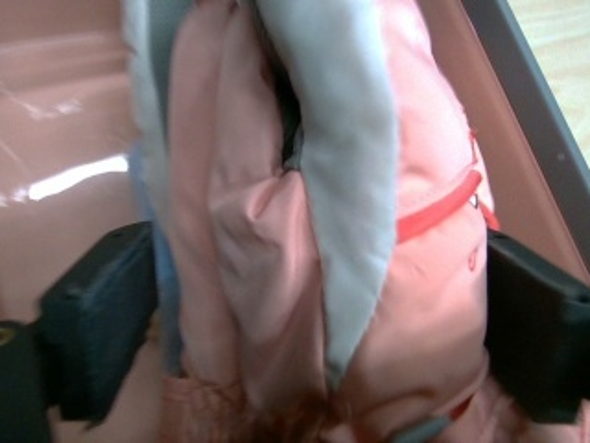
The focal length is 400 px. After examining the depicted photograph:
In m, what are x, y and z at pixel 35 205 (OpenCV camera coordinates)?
(-0.105, -0.006, 0.154)

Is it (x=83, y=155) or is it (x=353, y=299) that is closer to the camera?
(x=353, y=299)

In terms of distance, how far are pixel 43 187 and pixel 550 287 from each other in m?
0.172

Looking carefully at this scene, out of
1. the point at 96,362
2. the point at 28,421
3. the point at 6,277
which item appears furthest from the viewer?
the point at 6,277

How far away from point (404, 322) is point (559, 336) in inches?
1.07

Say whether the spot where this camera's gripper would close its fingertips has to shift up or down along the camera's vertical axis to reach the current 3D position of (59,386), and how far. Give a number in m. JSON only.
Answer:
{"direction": "down", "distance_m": 0.021}

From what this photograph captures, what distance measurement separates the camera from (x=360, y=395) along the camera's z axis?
68 millimetres

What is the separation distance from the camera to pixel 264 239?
66 millimetres

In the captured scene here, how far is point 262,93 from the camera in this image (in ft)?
0.226

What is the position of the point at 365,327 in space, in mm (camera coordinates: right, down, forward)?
(11, 17, 66)

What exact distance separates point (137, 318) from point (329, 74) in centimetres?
6.0

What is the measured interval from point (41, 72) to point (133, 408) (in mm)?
145

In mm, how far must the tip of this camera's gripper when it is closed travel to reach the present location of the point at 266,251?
48

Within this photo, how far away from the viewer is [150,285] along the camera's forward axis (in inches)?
3.37

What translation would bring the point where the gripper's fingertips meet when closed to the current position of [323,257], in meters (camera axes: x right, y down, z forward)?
(0.003, -0.002, -0.048)

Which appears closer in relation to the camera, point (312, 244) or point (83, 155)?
point (312, 244)

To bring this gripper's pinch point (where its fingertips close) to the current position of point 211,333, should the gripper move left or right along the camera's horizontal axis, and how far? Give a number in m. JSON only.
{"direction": "left", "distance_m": 0.017}

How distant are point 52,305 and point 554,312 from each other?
85mm

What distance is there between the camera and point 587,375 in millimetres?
73

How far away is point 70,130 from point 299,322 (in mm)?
149

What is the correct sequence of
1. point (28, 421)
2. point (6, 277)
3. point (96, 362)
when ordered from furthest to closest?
point (6, 277), point (96, 362), point (28, 421)

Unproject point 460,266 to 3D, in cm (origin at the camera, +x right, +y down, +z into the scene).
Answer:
(2.9, 0.8, 7.4)

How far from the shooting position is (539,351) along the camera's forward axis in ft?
0.246

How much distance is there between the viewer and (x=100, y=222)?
161 mm

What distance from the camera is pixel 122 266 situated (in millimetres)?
74

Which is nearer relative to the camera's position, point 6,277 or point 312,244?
point 312,244

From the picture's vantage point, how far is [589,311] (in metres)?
0.069
